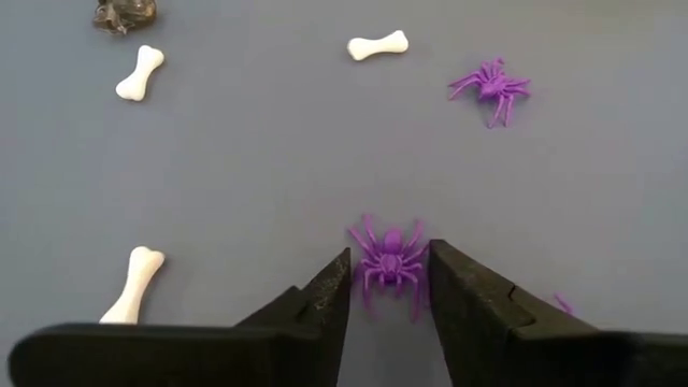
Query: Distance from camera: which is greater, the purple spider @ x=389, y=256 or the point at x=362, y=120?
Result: point at x=362, y=120
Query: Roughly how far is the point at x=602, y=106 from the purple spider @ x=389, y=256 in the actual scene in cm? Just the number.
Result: 11.0
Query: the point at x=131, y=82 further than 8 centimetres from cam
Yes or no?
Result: yes
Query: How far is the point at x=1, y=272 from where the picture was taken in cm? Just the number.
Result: 10.5
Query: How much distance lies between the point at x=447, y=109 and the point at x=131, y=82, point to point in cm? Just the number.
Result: 12.3
